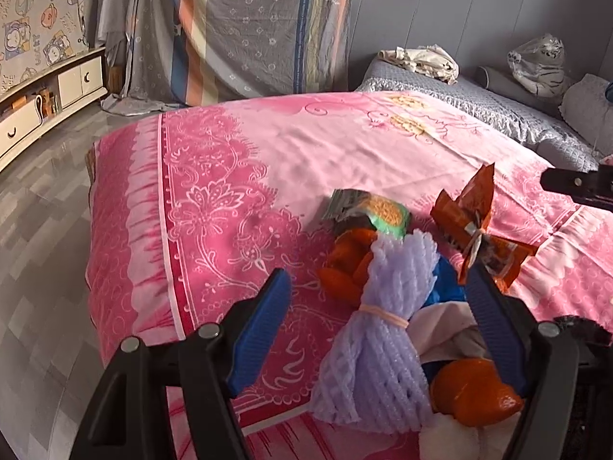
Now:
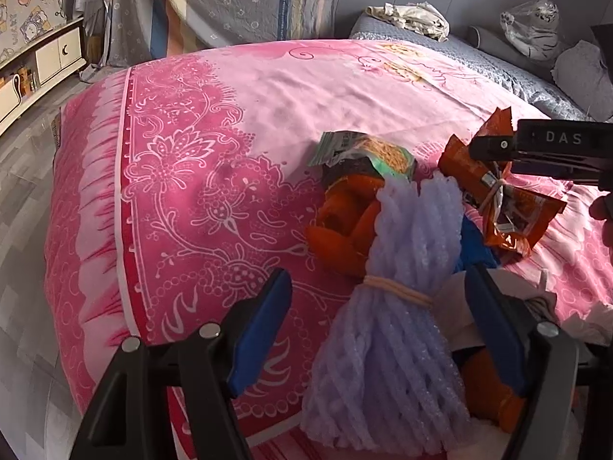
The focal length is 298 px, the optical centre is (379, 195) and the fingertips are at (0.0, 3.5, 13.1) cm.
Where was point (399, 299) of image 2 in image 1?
[382, 320]
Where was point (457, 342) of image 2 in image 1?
[429, 356]
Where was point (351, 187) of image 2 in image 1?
[354, 238]
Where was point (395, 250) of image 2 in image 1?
[381, 286]
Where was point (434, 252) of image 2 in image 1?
[408, 289]
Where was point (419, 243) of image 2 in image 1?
[398, 282]
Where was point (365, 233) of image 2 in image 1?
[362, 274]
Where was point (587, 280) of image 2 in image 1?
[561, 311]
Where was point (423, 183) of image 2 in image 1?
[406, 238]
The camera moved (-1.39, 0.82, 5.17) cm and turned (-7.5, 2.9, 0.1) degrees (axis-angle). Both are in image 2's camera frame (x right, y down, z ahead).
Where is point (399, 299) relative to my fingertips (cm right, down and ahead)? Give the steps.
In image 1: (382, 320)
Lens distortion: small
Corrected for the turn = (382, 320) rotated by (7.5, -2.9, -0.1) degrees = (367, 276)
Disparity in x = 367 - 399 = -32 px
Pixels from centre = 367 - 379 = -12 px
Depth = (focal length × move right - pixels from centre × move ahead) / disparity = (298 × (-1.39) - (-12) × 5.17) / (-32) = (-414.22 - (-62.04)) / (-32) = -352.18 / (-32) = 11.0 cm
Right of the camera ≈ 0.8 cm
Down from the camera ≈ 4.0 cm
From the fingertips = (right, down, depth) - fingertips = (0.8, 4.0, 11.0) - (0.0, 3.5, 13.1) = (0.8, 0.5, -2.1) cm
If I closed now, would that point be between the fingertips? yes
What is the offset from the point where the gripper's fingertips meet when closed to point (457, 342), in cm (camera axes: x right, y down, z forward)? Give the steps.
In image 1: (429, 356)
Lens distortion: noticeable, but triangulation still works here
Corrected for the turn = (429, 356) rotated by (7.5, -2.9, -0.1) degrees = (411, 308)
Disparity in x = 411 - 457 = -46 px
Pixels from centre = 411 - 379 = 32 px
Depth = (focal length × move right - pixels from centre × move ahead) / disparity = (298 × (-1.39) - 32 × 5.17) / (-46) = (-414.22 - 165.44) / (-46) = -579.66 / (-46) = 12.6 cm
Right of the camera ≈ 3.7 cm
Down from the camera ≈ 7.0 cm
From the fingertips = (right, down, depth) - fingertips = (3.7, 7.0, 12.6) - (0.0, 3.5, 13.1) = (3.7, 3.5, -0.5) cm
If I closed now, would that point be between the fingertips? no
